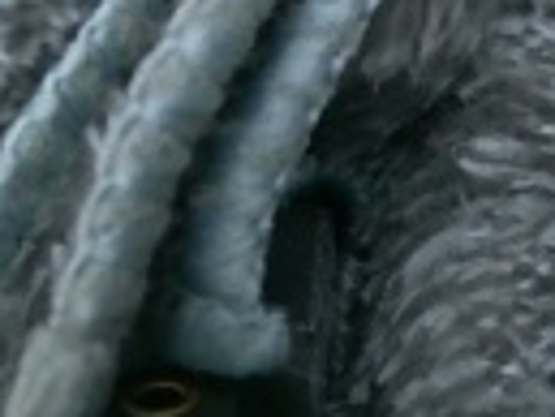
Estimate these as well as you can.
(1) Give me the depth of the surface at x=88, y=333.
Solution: 7.9 cm.
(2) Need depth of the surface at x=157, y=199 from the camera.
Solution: 7.9 cm.
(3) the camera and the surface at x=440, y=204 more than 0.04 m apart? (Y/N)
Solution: Y.
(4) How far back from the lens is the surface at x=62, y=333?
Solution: 8.0 cm.
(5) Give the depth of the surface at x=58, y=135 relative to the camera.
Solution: 7.9 cm.
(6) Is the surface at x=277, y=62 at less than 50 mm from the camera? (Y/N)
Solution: N.
